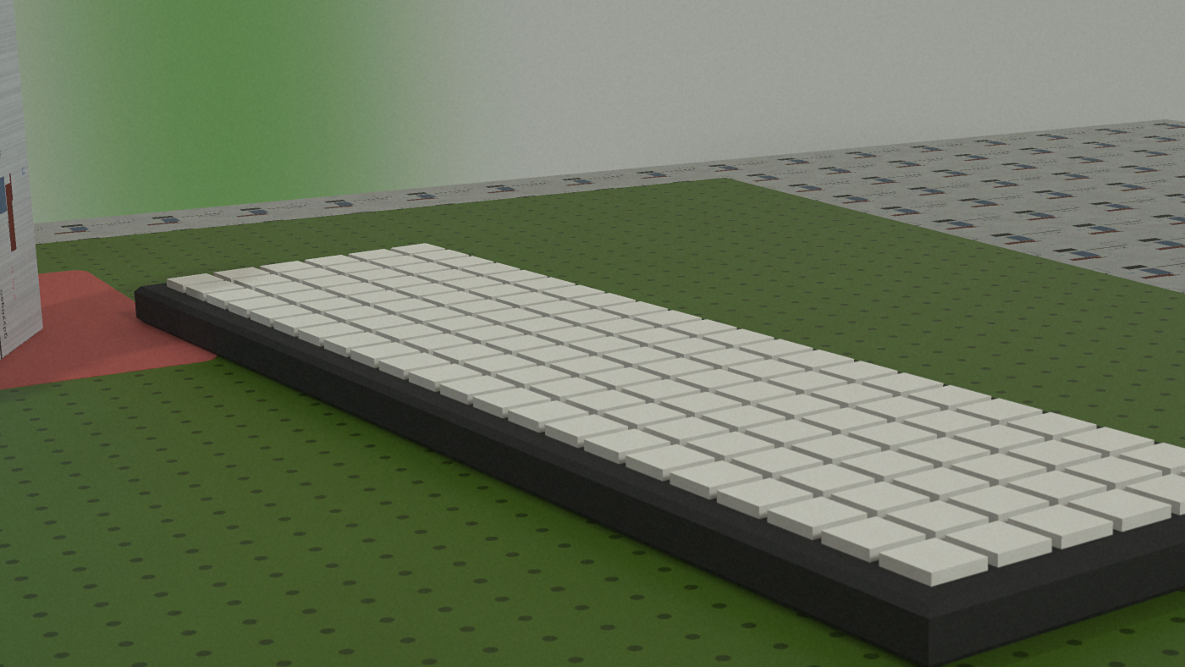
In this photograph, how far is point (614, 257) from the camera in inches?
33.82

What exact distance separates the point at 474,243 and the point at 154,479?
1.204ft

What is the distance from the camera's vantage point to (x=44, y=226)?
510.9 centimetres

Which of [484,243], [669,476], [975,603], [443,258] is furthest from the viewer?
[484,243]

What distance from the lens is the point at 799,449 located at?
1.651ft

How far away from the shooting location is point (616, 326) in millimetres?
647

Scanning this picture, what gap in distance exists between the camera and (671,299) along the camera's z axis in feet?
2.53

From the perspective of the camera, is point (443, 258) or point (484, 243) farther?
point (484, 243)

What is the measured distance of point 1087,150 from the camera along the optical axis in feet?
19.51

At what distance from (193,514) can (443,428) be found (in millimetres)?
77

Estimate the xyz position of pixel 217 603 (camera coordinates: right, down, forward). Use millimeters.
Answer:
(-85, 62, 454)

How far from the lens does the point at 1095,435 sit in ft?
1.66

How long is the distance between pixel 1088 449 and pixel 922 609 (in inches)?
4.56

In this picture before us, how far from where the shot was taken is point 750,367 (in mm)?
587

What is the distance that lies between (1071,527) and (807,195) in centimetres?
484.8

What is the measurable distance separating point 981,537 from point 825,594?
3.7 centimetres

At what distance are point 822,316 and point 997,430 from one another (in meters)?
0.22

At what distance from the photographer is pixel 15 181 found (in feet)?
2.35

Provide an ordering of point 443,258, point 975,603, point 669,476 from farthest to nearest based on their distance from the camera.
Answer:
point 443,258, point 669,476, point 975,603

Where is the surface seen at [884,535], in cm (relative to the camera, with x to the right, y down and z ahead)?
(6.4, 4.4, 43.4)

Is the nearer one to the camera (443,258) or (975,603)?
(975,603)

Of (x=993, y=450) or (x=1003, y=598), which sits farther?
(x=993, y=450)

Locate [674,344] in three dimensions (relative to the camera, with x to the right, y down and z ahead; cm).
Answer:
(2.5, 0.4, 61.8)
